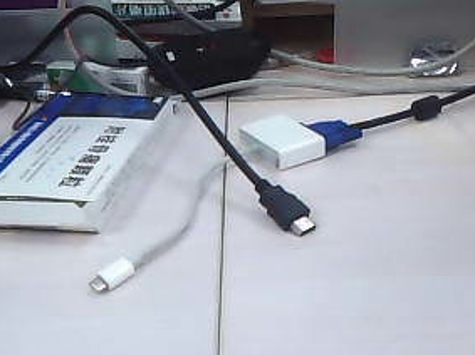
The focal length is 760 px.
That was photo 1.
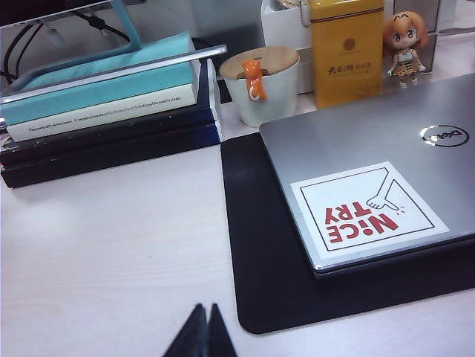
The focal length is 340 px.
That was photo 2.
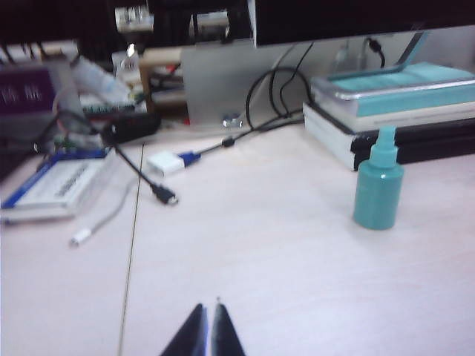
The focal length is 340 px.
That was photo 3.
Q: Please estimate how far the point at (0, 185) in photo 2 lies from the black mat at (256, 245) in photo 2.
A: Roughly 392 millimeters
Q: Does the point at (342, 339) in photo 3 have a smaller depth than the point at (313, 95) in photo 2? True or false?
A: True
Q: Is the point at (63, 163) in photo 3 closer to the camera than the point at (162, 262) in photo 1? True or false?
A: False
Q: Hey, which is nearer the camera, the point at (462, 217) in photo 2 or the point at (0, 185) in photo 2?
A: The point at (462, 217) in photo 2
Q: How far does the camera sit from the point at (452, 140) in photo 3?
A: Roughly 523 millimeters
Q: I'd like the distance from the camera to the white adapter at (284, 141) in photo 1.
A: Roughly 542 millimeters
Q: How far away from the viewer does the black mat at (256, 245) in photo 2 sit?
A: Roughly 281 millimeters
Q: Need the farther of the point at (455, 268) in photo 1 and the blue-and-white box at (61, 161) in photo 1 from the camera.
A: The blue-and-white box at (61, 161) in photo 1
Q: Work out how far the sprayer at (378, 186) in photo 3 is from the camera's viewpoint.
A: Roughly 361 millimeters
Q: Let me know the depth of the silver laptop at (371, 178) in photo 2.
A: Roughly 289 millimeters
